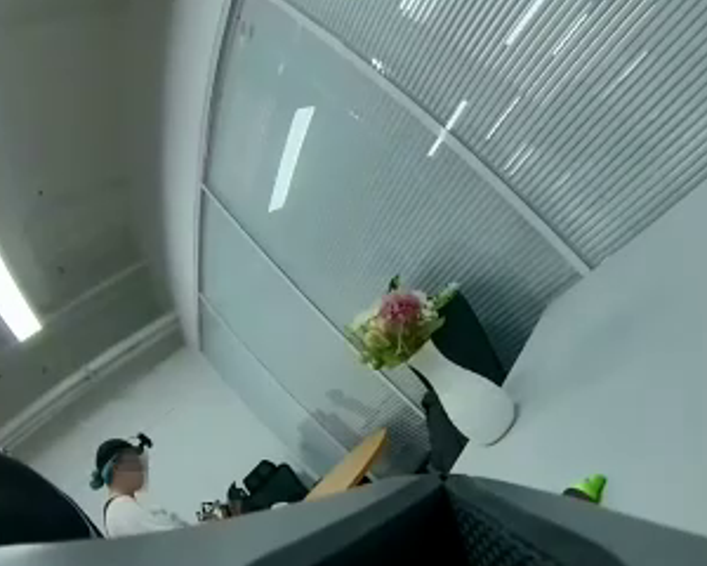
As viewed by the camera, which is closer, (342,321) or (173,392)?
(342,321)

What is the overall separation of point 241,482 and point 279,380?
1371 millimetres

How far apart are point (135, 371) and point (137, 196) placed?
1786mm

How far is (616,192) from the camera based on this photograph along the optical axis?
0.70 m

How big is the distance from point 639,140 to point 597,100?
13.9 centimetres

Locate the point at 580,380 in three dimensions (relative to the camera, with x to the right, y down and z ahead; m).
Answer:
(0.332, 0.146, 0.442)

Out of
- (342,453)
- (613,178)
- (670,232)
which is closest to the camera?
(670,232)

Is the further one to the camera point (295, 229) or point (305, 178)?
point (295, 229)

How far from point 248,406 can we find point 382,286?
2.75 m

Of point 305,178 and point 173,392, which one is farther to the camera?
point 173,392

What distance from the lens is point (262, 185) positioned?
5.578ft

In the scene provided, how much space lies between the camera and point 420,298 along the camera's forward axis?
22.90 inches

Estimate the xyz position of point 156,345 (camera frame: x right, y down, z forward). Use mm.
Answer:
(-2165, 639, 3838)

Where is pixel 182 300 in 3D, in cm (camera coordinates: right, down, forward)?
(-158.7, 14.7, 333.0)

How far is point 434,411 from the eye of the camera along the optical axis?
1130 millimetres

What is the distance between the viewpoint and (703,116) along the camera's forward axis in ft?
1.62

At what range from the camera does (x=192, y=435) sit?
3.36 m

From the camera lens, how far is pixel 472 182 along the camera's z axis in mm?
981

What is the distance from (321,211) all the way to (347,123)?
39.6 centimetres

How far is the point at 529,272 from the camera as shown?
972 mm

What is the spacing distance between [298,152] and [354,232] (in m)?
0.40

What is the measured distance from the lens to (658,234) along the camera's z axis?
1.872ft

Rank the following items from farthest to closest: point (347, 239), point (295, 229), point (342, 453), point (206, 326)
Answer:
point (206, 326) → point (342, 453) → point (295, 229) → point (347, 239)
